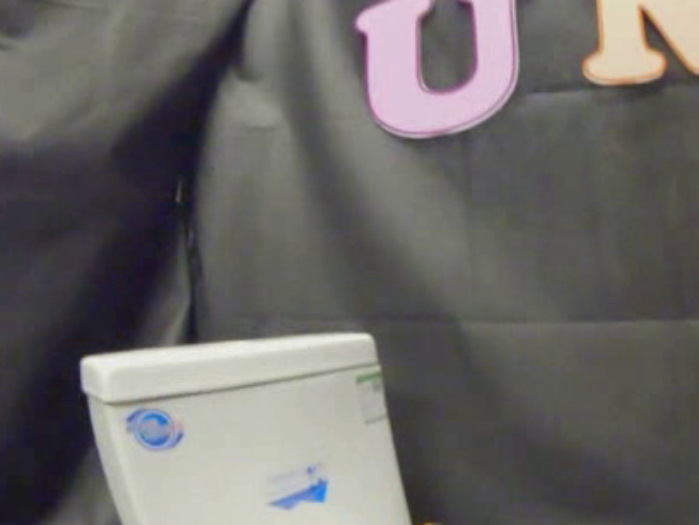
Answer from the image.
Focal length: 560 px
what depth is the spot at pixel (583, 141) at
Reply in plain English.
Answer: 73.6 centimeters.
How far is the spot at pixel (146, 452) from where the picture was taken? Reply in plain English.
Answer: The spot at pixel (146, 452) sits about 47.5 centimeters away.
Could you estimate how far the spot at pixel (590, 370) is from the camera? Reply in plain English.
Answer: About 70.8 centimeters from the camera.
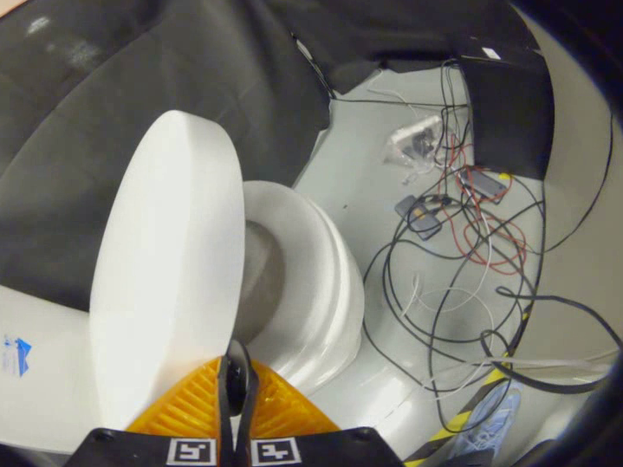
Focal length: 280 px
what depth is the seat at (313, 285) at
Reply in plain English.
Answer: 24.8 centimeters.
How far is the spot at pixel (53, 125) from where the picture was taken? Reply in plain English.
Answer: The spot at pixel (53, 125) sits about 37.7 centimeters away.
Could you estimate how far the spot at pixel (421, 381) is from the camera? Reply in plain English.
Answer: About 45.4 centimeters from the camera.
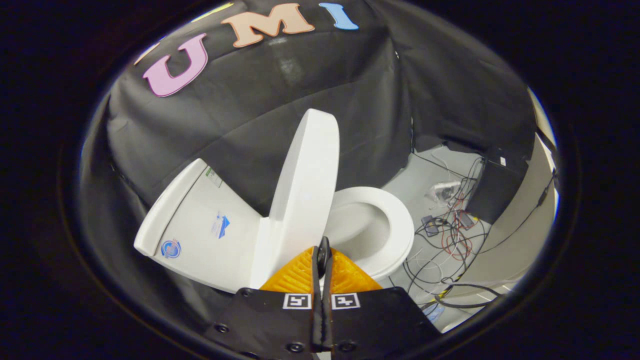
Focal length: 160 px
what depth is the floor at (420, 185) at
Reply in plain English.
Answer: 86.6 centimeters.
How far is the seat at (395, 224) from where the picture was taken? Reply in plain English.
Answer: The seat at (395, 224) sits about 35.8 centimeters away.
Could you estimate how far the spot at pixel (194, 191) is from the camera? Reply in plain English.
Answer: About 31.3 centimeters from the camera.
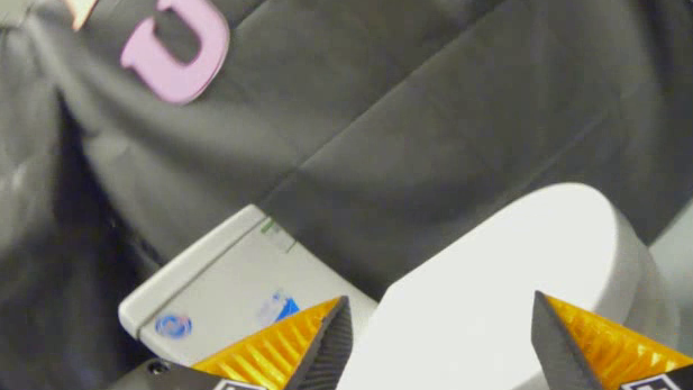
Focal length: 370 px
what depth is the white tank at (227, 287) at
Reply in plain English.
Answer: 51.4 centimeters.
How far is the spot at pixel (634, 384) from where the picture was taken? Reply in plain English.
Answer: The spot at pixel (634, 384) sits about 5.6 centimeters away.
Could you estimate how far the spot at pixel (316, 123) is from the camera? Reply in plain English.
Answer: About 78.5 centimeters from the camera.
